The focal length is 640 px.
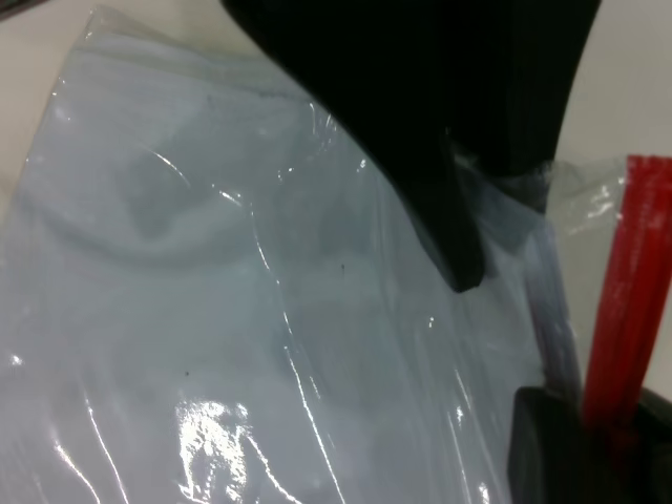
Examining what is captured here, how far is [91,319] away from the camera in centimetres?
23.0

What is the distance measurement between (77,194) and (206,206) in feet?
0.155

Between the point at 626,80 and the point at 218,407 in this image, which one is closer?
the point at 218,407

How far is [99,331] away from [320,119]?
0.115m

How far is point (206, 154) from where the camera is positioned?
0.244 meters

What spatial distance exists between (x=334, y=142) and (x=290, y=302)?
6.8cm

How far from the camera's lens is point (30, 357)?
0.226 m

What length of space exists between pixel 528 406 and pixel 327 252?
120mm

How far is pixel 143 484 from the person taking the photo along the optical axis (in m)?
0.220

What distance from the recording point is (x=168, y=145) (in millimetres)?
244

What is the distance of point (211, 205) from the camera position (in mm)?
241

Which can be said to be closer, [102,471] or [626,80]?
[102,471]

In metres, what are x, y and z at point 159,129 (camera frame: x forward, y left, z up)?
(0.245, 0.065, 0.049)

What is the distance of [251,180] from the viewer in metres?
0.244

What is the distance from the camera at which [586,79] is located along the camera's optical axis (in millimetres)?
259

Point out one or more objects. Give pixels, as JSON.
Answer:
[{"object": "red zipper", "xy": [625, 294]}]

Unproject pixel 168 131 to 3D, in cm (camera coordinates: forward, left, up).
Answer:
(24.5, 6.2, 4.8)
